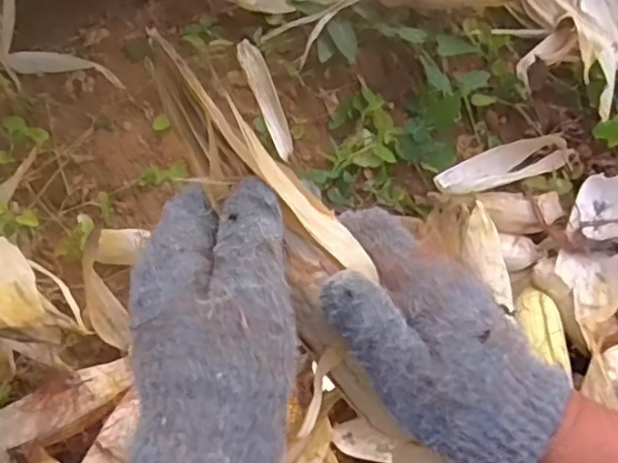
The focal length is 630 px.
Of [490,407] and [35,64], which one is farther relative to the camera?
[35,64]

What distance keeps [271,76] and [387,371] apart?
0.642m

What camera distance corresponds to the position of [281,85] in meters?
0.843

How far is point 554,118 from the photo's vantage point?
0.862 m

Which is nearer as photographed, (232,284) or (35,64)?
(232,284)

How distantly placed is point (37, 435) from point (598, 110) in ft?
2.541

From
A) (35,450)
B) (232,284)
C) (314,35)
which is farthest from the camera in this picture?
(314,35)

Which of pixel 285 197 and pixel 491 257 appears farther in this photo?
pixel 491 257

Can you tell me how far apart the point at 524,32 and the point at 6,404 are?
83.5cm

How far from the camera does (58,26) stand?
97.4 cm

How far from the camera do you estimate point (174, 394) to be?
0.780 ft

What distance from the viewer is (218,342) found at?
0.239 metres

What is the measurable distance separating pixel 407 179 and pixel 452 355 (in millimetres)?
547

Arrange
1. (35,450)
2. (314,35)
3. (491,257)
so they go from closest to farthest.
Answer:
1. (35,450)
2. (491,257)
3. (314,35)

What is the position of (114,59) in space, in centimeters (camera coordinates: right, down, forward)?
(-28.3, -25.0, 89.9)

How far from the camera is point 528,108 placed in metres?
0.862

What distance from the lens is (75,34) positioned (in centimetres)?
96.4

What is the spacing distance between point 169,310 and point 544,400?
0.169 m

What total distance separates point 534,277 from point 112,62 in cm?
65.0

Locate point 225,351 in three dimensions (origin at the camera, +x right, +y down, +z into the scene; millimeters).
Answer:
(-32, 46, 239)

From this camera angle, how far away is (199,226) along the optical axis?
0.276m

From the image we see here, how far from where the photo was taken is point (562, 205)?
817 mm

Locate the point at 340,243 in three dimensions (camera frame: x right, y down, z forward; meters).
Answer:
(0.015, 0.005, 0.290)
